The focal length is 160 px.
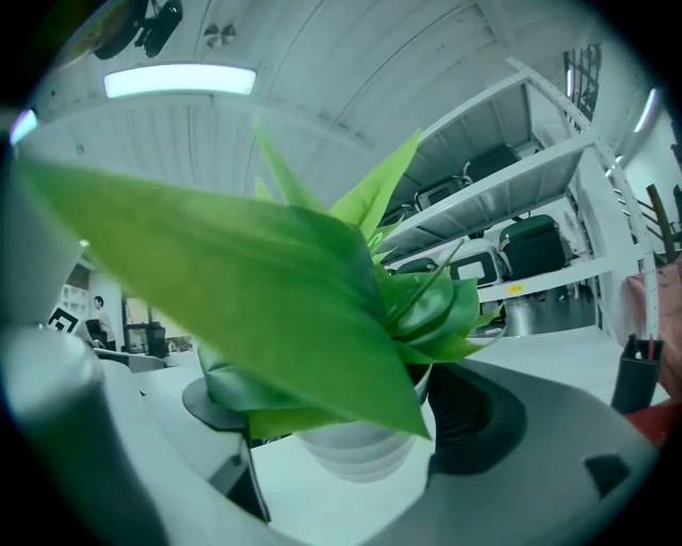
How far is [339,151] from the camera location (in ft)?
6.005

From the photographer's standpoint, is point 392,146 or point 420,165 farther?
point 392,146

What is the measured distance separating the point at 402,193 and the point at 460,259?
2.550 ft

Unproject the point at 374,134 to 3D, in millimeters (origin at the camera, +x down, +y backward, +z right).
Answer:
(-1703, -1612, 371)

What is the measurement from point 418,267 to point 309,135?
6.148 feet

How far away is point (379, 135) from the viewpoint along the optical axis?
161.4 cm

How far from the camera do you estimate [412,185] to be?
1.111 metres

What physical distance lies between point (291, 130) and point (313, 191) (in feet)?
3.756

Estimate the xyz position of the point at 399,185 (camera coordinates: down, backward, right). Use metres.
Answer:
(-0.673, -1.106, 0.416)

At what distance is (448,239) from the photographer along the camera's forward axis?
1.164 m

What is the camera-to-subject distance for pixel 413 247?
4.316ft

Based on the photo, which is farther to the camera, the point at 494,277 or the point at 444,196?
the point at 444,196

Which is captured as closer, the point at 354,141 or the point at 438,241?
the point at 438,241

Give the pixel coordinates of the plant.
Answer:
(246, 278)

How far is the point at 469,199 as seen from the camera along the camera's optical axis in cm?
56.6

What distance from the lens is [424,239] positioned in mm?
1121

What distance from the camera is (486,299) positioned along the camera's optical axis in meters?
0.511

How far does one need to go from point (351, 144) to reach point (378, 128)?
1.401ft
